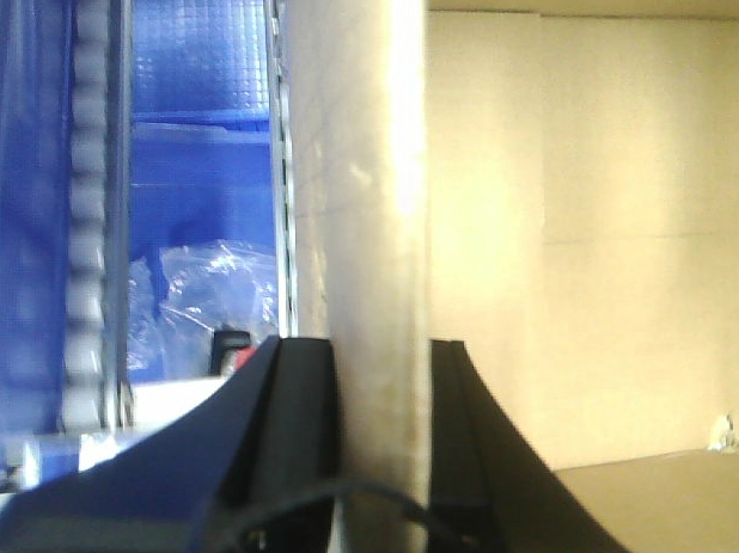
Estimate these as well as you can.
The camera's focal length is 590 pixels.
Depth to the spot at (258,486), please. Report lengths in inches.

Around 3.0 inches.

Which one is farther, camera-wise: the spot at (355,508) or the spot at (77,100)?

The spot at (77,100).

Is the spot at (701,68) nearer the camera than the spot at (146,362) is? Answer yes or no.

Yes.

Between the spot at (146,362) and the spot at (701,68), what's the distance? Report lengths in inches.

Around 30.5 inches.

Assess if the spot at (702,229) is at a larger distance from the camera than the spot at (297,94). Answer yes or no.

Yes.

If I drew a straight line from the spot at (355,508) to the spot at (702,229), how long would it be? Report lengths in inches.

Around 13.8 inches.

